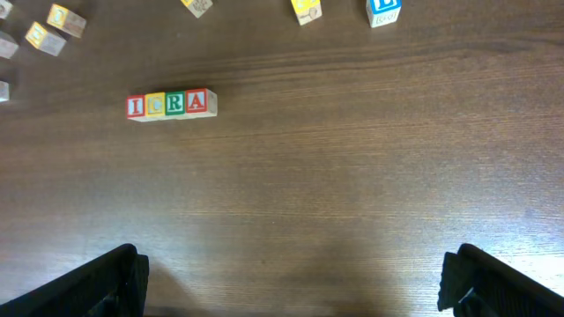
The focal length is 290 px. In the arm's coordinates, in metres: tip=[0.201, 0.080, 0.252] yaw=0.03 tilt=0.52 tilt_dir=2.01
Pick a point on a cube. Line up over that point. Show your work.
Cube: pixel (381, 18)
Going straight down, the gripper lands at: (328, 196)
Offset right in the picture ~ 0.063 m
Offset up in the picture ~ 0.210 m
Picture right, in the arm's axes = (cos(yaw), sin(yaw)) = (cos(0.03), sin(0.03)) = (1.000, 0.030)
Picture up, in the arm's axes = (-sin(yaw), cos(yaw)) = (-0.030, 1.000)
Move = offset right * picture right + offset up * picture up = 0.063 * (1.000, 0.030) + 0.210 * (-0.030, 1.000) = (0.057, 0.212) m
New position = tip + move = (0.201, 0.080) + (0.057, 0.212) = (0.258, 0.292) m
Distance to move = sqrt(0.057**2 + 0.212**2) = 0.220 m
Lined up to begin with (within 0.02 m)? 0.220 >= 0.02, so no
